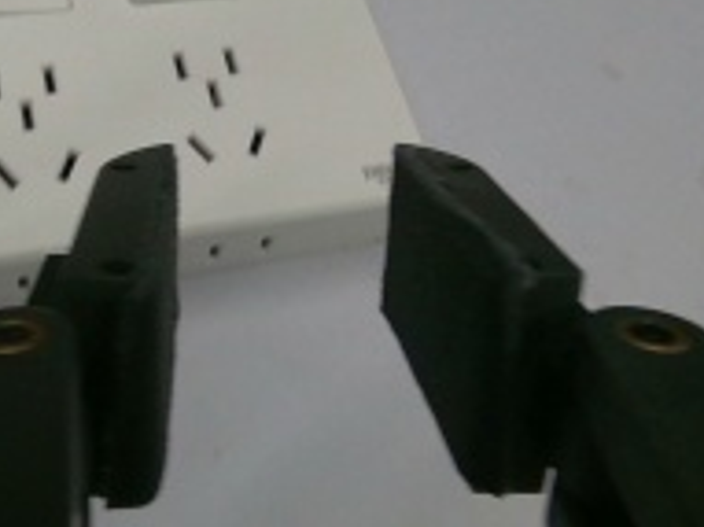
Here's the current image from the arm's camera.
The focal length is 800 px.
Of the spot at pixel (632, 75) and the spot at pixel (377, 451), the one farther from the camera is the spot at pixel (632, 75).
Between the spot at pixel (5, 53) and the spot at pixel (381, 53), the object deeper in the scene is the spot at pixel (381, 53).
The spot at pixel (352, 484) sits 185mm from the camera.
